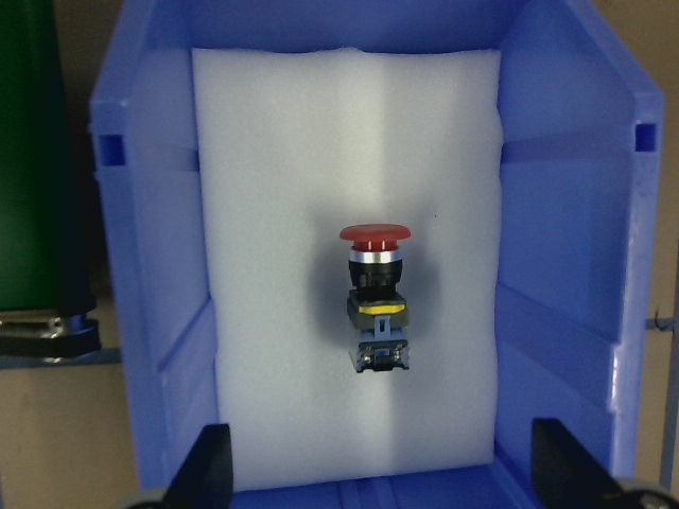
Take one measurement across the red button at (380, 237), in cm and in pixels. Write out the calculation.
True span: about 3.6 cm
Endpoints: (341, 237), (406, 237)
Span in the image = 406 - 341 = 65 px
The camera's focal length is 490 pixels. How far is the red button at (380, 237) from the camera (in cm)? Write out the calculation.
Distance = focal length * true span / span in the image = 490 * 3.6 / 65 = 27.1 cm
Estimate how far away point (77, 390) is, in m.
0.314
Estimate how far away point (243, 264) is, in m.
0.294
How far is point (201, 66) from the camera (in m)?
0.273
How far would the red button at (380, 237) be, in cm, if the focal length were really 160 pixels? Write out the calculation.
Distance = focal length * true span / span in the image = 160 * 3.6 / 65 = 8.9 cm
